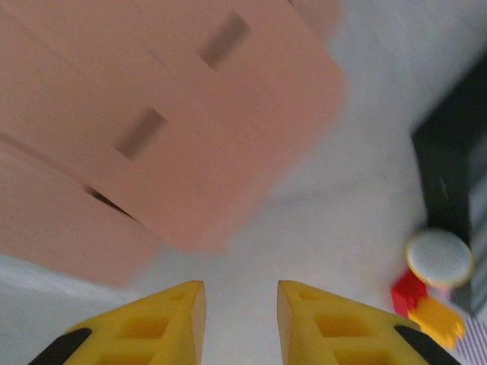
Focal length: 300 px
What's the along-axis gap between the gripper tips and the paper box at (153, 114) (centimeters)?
4.6 centimeters.
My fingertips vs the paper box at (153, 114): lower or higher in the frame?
Lower.
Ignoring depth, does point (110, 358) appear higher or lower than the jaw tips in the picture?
Lower.
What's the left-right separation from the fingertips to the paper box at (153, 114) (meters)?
Left by 0.034 meters.
